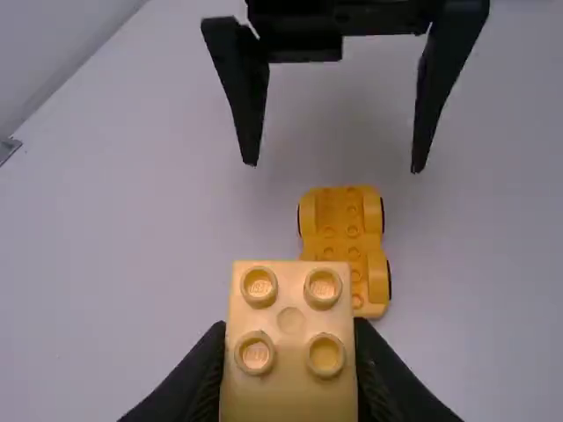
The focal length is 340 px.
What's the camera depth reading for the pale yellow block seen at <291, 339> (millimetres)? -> Roughly 83mm
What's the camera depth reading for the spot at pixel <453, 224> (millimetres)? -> Roughly 246mm
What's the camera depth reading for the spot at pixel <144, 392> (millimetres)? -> Roughly 220mm
